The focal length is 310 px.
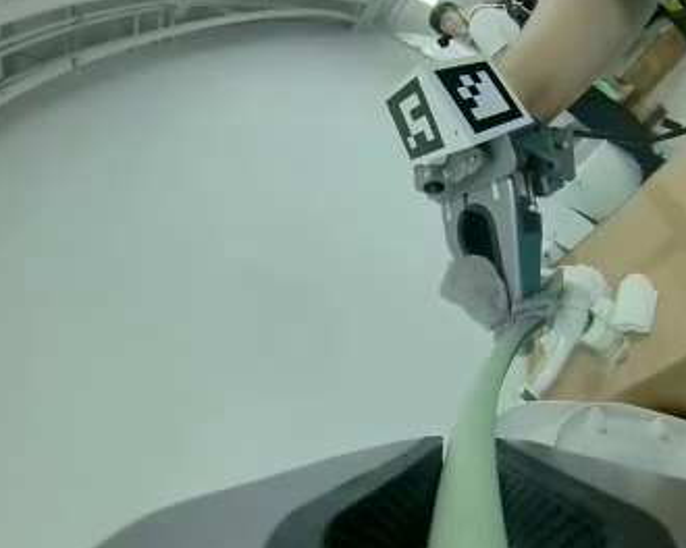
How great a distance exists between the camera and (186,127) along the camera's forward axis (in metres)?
1.033

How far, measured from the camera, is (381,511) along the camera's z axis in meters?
0.072

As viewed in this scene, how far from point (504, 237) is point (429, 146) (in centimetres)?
8.7

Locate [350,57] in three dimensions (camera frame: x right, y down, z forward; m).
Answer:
(-0.043, -1.547, 2.070)

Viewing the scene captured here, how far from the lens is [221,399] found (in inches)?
22.89

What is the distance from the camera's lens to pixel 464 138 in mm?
175

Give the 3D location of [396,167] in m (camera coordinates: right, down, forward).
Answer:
(0.205, -0.454, 1.290)

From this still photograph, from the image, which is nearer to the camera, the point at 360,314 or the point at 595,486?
the point at 595,486

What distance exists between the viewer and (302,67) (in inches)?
65.10

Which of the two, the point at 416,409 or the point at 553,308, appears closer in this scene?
the point at 553,308

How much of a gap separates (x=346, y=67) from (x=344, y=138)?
3.166 feet

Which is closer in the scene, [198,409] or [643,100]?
[198,409]

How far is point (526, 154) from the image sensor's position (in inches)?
7.70

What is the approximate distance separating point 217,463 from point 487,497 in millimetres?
568

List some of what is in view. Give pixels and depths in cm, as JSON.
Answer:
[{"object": "cloth", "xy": [489, 297], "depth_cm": 22.0}]

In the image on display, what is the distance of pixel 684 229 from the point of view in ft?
1.408

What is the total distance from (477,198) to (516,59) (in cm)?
13.6

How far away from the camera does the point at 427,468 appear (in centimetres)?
9.3
